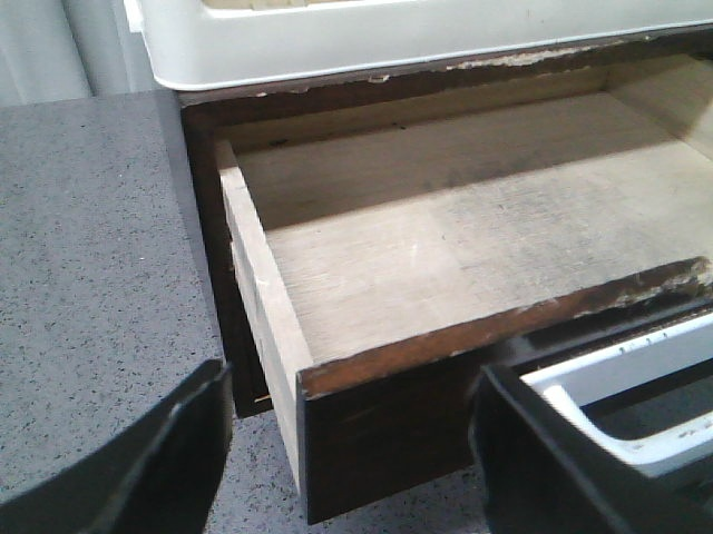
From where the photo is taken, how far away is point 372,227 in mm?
297

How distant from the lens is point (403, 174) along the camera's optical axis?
1.094ft

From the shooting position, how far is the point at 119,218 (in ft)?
1.623

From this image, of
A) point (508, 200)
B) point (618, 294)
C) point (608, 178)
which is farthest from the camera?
point (608, 178)

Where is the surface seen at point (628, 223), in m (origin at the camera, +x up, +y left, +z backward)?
(0.012, -0.152, -0.310)

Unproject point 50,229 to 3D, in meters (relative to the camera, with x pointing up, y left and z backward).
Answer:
(0.013, 0.265, -0.480)

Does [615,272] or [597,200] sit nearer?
[615,272]

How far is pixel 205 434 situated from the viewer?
0.091m

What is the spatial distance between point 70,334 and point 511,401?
14.82 inches

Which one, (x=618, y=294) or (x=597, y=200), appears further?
(x=597, y=200)

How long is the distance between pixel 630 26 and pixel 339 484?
25.9 centimetres

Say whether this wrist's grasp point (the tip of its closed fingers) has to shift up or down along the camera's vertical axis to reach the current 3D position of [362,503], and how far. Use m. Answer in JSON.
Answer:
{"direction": "down", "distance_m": 0.055}

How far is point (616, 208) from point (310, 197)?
0.579 feet

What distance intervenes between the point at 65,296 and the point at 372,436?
344 millimetres

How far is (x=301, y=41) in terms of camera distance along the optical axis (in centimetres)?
22.2

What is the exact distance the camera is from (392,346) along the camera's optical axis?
0.493 feet

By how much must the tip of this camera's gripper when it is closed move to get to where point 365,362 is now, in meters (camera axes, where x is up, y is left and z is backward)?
(0.002, -0.003, -0.030)

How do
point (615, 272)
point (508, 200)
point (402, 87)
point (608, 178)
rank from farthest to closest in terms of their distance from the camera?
point (608, 178) > point (508, 200) > point (615, 272) > point (402, 87)

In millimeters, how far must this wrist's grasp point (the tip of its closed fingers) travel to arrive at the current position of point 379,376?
28

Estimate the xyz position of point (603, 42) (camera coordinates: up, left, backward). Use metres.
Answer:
(0.099, -0.121, -0.272)

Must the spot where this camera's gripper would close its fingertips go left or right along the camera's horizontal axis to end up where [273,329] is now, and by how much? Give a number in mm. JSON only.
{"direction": "left", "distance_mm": 26}

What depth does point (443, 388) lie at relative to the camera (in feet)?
0.520

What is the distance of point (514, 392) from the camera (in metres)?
0.098

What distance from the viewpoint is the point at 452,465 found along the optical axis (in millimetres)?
193

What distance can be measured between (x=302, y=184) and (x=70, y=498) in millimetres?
262

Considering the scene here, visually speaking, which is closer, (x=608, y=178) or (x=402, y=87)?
(x=402, y=87)

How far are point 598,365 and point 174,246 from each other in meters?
0.375
